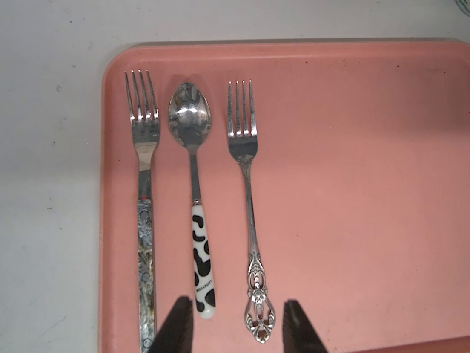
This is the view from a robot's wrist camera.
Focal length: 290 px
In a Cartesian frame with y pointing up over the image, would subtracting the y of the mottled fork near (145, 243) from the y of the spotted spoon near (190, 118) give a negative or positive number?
positive
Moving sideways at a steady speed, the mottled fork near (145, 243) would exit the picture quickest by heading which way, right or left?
left
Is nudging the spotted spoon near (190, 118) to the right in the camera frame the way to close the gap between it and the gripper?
yes
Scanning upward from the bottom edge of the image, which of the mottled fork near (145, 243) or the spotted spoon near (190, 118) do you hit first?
the mottled fork
